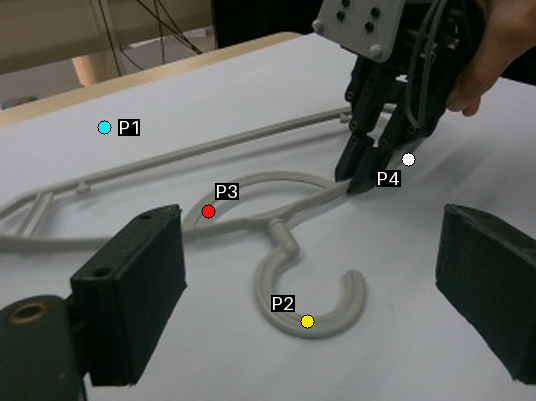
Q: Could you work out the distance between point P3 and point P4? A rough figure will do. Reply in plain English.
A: It comes to 18 centimeters.
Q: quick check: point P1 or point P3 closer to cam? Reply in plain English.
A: Closer: point P3
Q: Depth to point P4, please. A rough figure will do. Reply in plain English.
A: 32 centimeters.
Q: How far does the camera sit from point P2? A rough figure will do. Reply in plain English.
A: Maybe 20 centimeters.
